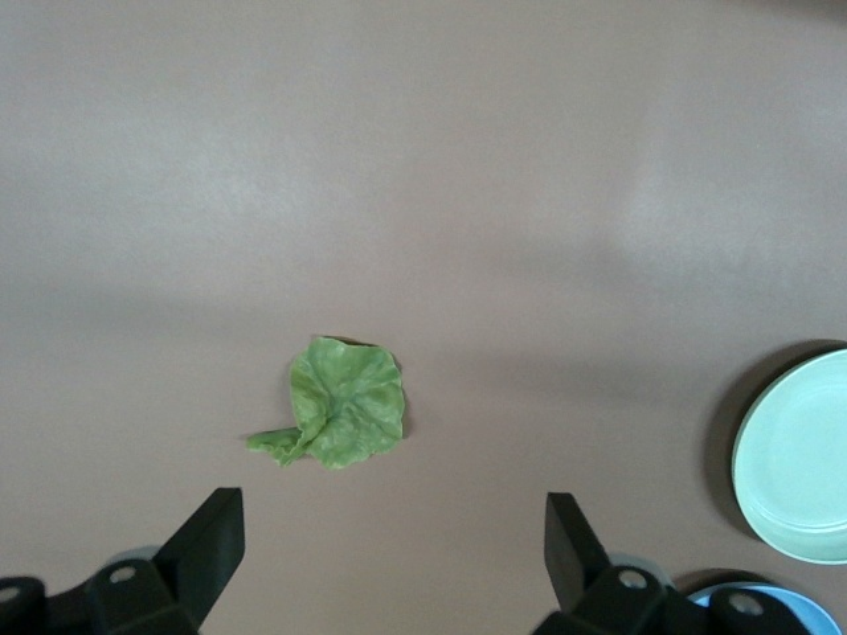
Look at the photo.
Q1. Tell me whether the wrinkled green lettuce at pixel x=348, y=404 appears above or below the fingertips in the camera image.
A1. above

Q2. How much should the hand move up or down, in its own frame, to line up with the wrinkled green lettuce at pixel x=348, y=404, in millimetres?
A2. 29 down

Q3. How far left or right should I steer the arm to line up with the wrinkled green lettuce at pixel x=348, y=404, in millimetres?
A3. 56 left

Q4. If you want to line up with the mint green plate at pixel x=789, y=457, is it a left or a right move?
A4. right

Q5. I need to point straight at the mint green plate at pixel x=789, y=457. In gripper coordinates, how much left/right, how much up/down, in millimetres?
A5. 327 right and 80 down

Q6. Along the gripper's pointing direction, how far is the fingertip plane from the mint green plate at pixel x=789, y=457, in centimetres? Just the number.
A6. 27.7

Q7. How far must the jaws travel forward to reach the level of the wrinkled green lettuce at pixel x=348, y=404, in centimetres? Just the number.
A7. 26.5

